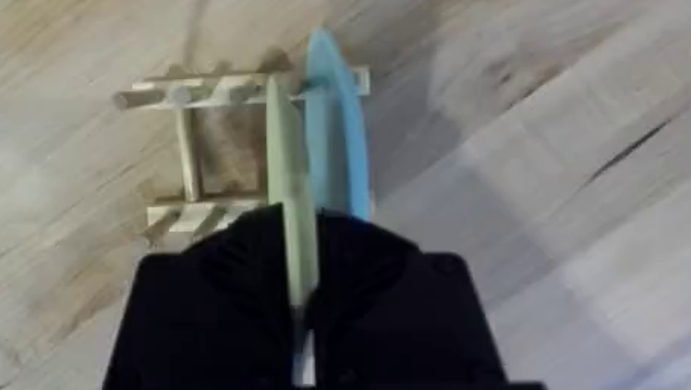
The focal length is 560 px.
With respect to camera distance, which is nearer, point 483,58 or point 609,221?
point 483,58

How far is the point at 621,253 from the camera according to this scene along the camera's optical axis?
333 mm

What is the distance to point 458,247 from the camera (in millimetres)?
328

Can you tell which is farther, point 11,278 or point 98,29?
point 11,278

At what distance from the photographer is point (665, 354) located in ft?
1.136

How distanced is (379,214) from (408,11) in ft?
0.370

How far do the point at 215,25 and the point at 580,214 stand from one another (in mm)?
230

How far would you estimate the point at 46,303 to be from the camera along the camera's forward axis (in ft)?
1.060

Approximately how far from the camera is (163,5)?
29.5cm

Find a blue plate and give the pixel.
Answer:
(335, 128)

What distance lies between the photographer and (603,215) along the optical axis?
32.8 centimetres

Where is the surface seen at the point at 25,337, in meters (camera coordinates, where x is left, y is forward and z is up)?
(0.195, 0.326, -0.087)

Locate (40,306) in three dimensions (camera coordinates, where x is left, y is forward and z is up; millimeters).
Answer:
(184, 323, -68)

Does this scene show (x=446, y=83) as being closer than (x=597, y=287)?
Yes

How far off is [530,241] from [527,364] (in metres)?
0.076

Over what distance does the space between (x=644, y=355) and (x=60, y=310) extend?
1.143ft

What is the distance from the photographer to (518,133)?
0.317m

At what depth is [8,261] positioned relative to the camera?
12.49 inches

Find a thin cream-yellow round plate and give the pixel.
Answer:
(283, 175)
